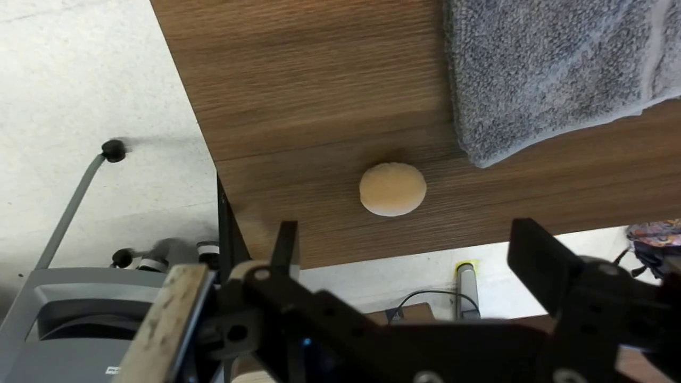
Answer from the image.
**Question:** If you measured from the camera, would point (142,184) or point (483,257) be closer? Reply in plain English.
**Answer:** Looking at point (142,184) and point (483,257), what sits nearer the lens is point (142,184).

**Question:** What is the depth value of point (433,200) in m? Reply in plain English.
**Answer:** Point (433,200) is at a depth of 0.348 m.

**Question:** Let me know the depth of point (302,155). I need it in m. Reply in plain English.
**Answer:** Point (302,155) lies at roughly 0.314 m from the camera.

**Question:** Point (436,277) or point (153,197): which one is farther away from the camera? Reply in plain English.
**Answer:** Of point (436,277) and point (153,197), the more remote from the camera is point (436,277).

